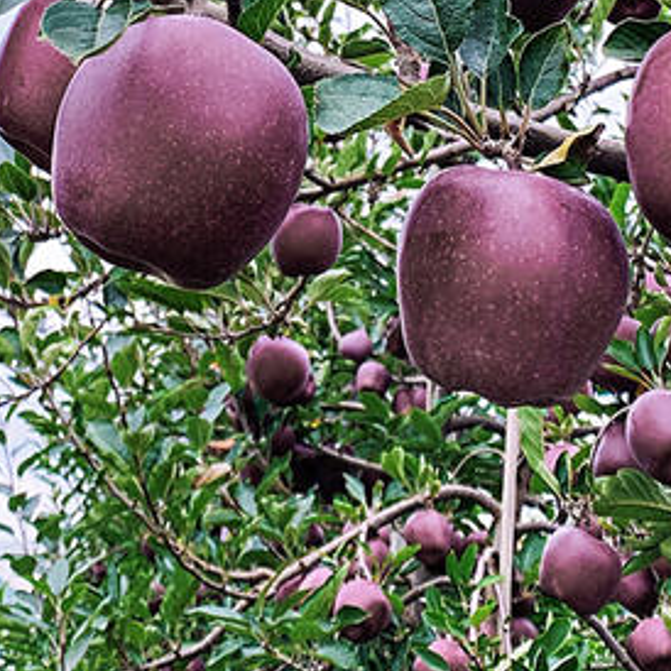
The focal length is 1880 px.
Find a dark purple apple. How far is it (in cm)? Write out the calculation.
Location: (179, 150)
Edge pixels: (135, 268), (224, 25)
Size in the image = sqrt((224 - 135)^2 + (268 - 25)^2) = 259 px
Actual size: about 8.3 cm
Distance = focal length * actual size / size in the image = 1880 * 8.3 / 259 = 60.2 cm
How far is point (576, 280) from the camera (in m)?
0.648
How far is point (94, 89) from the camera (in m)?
0.605
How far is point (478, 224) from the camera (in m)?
0.648
